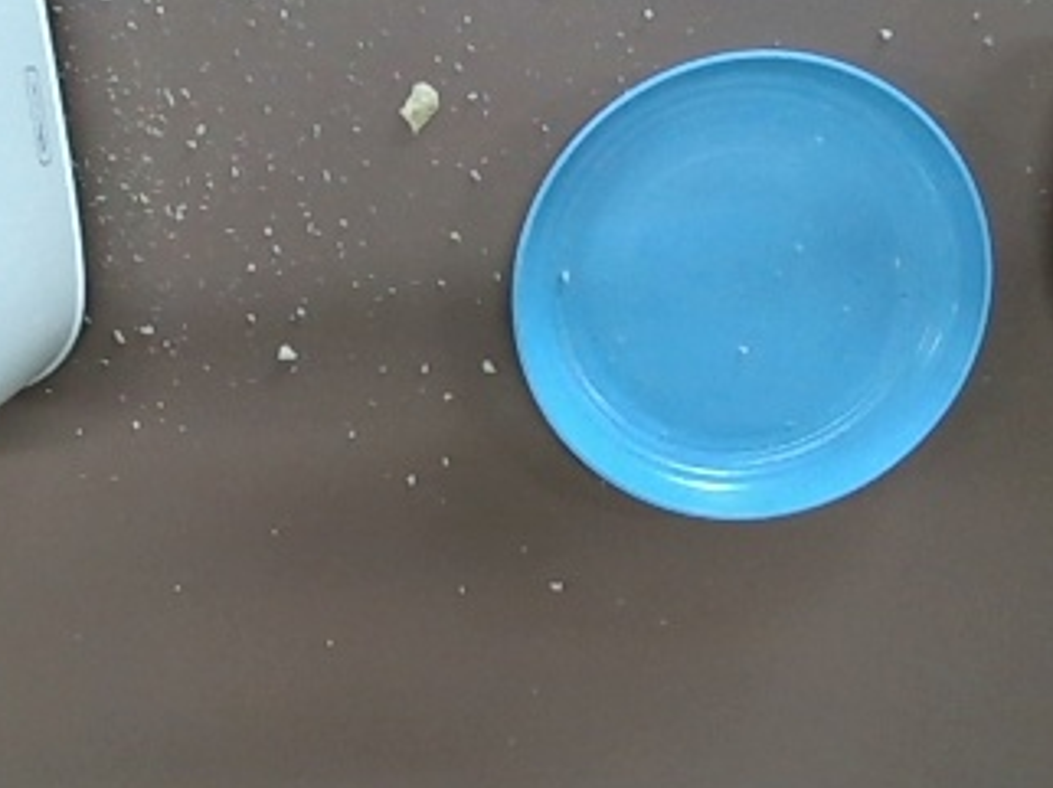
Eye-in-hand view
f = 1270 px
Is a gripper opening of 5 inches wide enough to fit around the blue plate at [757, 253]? no
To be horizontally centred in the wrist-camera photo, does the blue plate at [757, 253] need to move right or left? left
